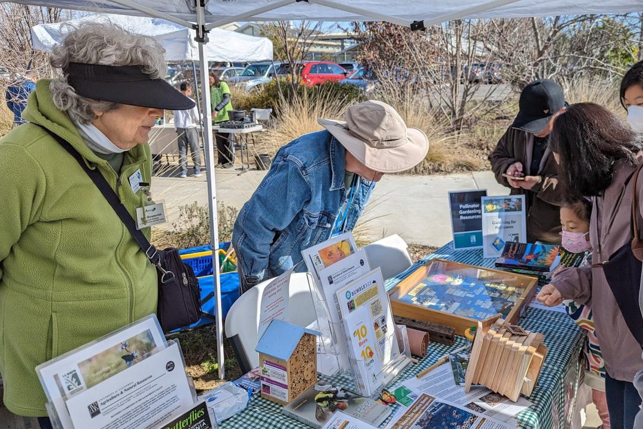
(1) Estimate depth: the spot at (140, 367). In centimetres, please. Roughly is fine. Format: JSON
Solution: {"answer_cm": 98}
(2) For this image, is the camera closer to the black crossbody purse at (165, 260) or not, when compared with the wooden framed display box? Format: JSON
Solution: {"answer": true}
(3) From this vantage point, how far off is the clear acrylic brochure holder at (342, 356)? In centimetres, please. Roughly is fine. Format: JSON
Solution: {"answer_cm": 122}
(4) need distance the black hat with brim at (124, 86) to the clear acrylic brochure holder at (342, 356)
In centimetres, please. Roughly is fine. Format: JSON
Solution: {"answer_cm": 70}
